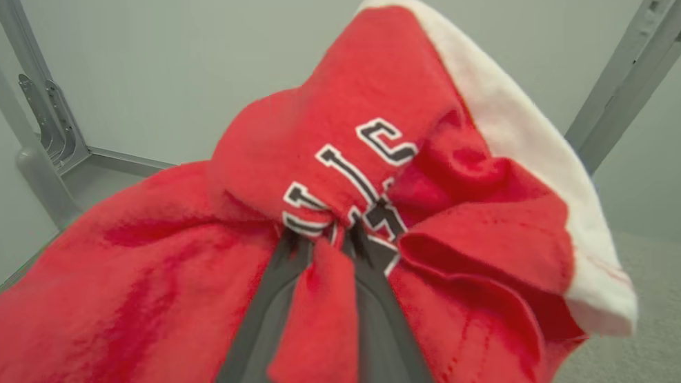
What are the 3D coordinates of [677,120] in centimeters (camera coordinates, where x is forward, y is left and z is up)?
(46.8, -45.3, 9.6)

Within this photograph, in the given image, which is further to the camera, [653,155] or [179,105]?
[179,105]

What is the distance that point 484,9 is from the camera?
1.441 ft

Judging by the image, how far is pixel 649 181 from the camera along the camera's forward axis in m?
0.530

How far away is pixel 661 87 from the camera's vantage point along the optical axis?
17.64 inches

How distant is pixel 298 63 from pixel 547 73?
0.352 m

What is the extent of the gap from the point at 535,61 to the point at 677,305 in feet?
1.115

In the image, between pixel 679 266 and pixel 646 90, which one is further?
pixel 646 90

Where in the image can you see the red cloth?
[147, 295]

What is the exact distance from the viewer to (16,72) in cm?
55.2

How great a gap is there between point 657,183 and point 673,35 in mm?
224

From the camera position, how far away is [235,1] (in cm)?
49.4

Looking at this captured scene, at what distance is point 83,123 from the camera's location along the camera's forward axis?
2.244 feet

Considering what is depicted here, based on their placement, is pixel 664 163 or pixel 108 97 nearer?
pixel 664 163

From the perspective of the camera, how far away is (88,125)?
685mm

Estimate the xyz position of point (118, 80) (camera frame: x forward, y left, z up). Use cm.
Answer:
(61.9, 43.1, 21.7)

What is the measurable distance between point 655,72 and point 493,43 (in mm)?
202

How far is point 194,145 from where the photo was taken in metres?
0.695
